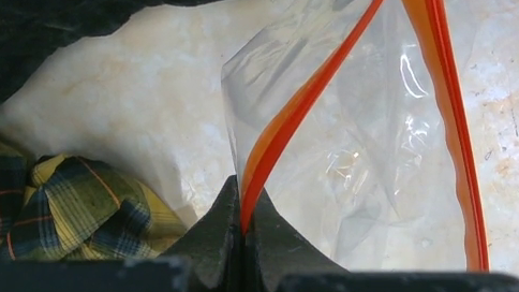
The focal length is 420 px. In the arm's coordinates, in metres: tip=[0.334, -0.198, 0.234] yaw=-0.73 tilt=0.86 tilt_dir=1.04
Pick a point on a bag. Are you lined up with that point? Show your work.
Bag: pixel (362, 181)
Where the gripper would land, going straight down: (306, 150)
Offset right in the image ~ 0.046 m
Offset up in the image ~ -0.027 m
Image right, in the arm's axes = (cos(yaw), sin(yaw)) = (cos(-0.73), sin(-0.73)) = (0.745, -0.667)
Image up, in the arm's axes = (-sin(yaw), cos(yaw)) = (0.667, 0.745)
Move = offset right * image right + offset up * image up = 0.046 * (0.745, -0.667) + (-0.027) * (0.667, 0.745) = (0.016, -0.051) m
New position = tip + move = (0.334, -0.198) + (0.016, -0.051) = (0.350, -0.249) m
Length of the move = sqrt(0.016**2 + (-0.051)**2) = 0.053 m
Lined up (within 0.02 m)? 0.053 >= 0.02, so no
